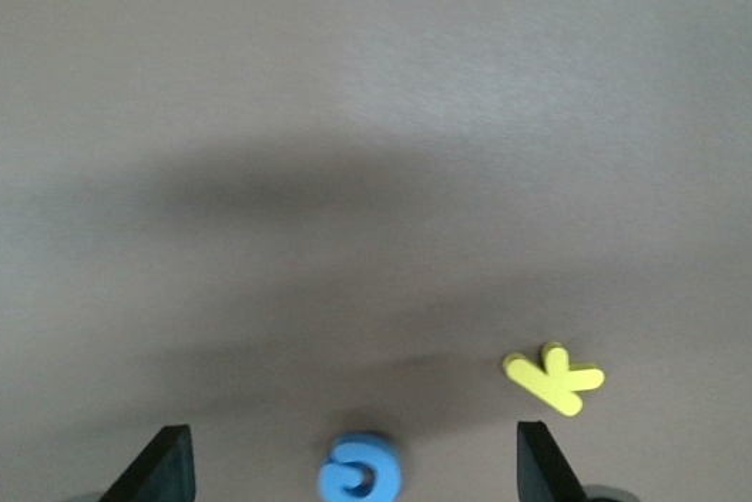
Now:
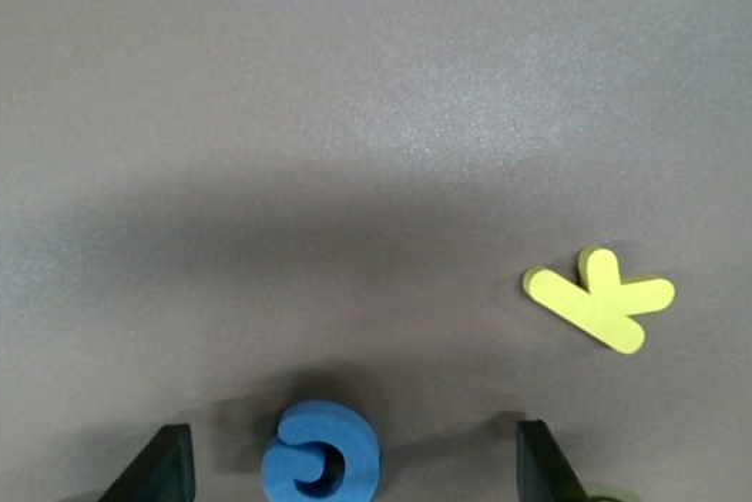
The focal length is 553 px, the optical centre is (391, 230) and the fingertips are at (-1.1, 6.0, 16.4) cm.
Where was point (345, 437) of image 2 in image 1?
[378, 459]
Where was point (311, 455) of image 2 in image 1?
[353, 470]
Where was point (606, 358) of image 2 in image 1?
[555, 418]
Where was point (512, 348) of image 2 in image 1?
[493, 406]
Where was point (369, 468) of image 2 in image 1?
[392, 480]
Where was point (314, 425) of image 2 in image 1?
[356, 450]
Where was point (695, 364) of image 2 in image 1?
[615, 424]
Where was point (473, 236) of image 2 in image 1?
[468, 325]
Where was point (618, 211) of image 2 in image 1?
[571, 320]
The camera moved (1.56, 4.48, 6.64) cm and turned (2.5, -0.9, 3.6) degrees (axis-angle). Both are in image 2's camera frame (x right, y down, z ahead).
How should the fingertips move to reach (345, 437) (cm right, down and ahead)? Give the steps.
Same point in image 1: (378, 459)
Lens distortion: small
With the camera's turn undone = (378, 459) rotated by (-2.5, 0.9, -3.6) degrees = (402, 488)
Parallax in x = 402 - 345 = 57 px
Pixels from centre = 402 - 391 = 11 px
Depth = (focal length * move right - pixels from centre * move ahead) / parallax = (553 * 1.56 - 11 * 6.64) / 57 = (862.68 - 73.04) / 57 = 789.64 / 57 = 13.9 cm
Right of the camera = (x - centre x) * depth / focal length = (345 - 391) * 13.9 / 553 = -1.2 cm
Down from the camera = (y - centre y) * depth / focal length = (437 - 230) * 13.9 / 553 = 5.2 cm
Offset = (right, down, depth) - fingertips = (-1.2, 5.2, 13.9) - (-1.1, 6.0, 16.4) = (-0.1, -0.8, -2.5) cm
Would closing now pinch that exact spot? maybe
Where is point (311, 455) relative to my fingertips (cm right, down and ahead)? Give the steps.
Same point in image 1: (353, 470)
Lens distortion: small
With the camera's turn undone = (353, 470) rotated by (-2.5, 0.9, -3.6) degrees = (377, 501)
Parallax in x = 377 - 311 = 66 px
Pixels from centre = 377 - 391 = -14 px
Depth = (focal length * move right - pixels from centre * move ahead) / parallax = (553 * 1.56 - (-14) * 6.64) / 66 = (862.68 - (-92.96)) / 66 = 955.64 / 66 = 14.5 cm
Right of the camera = (x - centre x) * depth / focal length = (311 - 391) * 14.5 / 553 = -2.1 cm
Down from the camera = (y - centre y) * depth / focal length = (455 - 230) * 14.5 / 553 = 5.9 cm
Offset = (right, down, depth) - fingertips = (-2.1, 5.9, 14.5) - (-1.1, 6.0, 16.4) = (-1.0, -0.1, -1.9) cm
Would closing now pinch that exact spot? yes
